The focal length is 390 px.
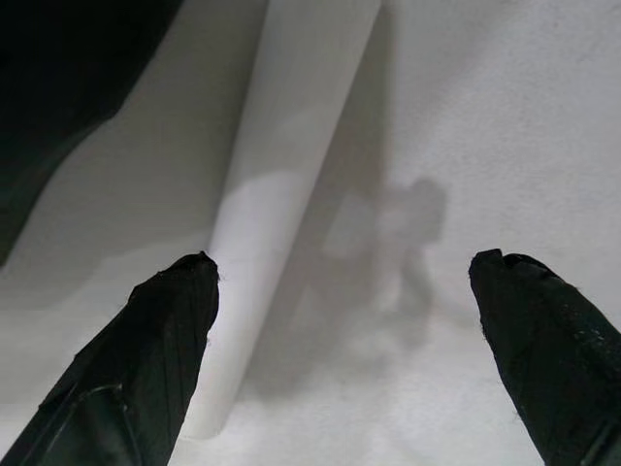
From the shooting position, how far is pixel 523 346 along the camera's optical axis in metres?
0.080

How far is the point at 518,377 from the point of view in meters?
0.082

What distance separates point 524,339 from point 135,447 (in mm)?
75

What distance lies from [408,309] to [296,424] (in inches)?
3.99

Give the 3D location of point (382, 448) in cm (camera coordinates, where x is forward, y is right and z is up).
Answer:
(24.7, 4.7, -13.7)

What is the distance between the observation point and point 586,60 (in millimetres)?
151

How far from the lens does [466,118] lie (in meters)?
0.160

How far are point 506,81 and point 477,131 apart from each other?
21mm

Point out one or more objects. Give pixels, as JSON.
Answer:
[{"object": "white cylindrical table leg", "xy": [282, 194]}]

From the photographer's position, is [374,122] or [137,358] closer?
[137,358]

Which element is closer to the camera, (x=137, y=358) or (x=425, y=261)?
(x=137, y=358)

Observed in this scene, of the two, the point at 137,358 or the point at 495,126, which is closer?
the point at 137,358

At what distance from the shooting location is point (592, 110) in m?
0.160

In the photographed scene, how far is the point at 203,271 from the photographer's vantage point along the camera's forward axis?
9.5cm

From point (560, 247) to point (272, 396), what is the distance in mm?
171

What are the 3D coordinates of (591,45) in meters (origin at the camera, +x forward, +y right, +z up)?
(0.148, 0.107, 0.069)

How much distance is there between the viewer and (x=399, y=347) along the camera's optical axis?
0.216 metres

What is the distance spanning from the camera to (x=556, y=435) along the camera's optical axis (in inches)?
2.79
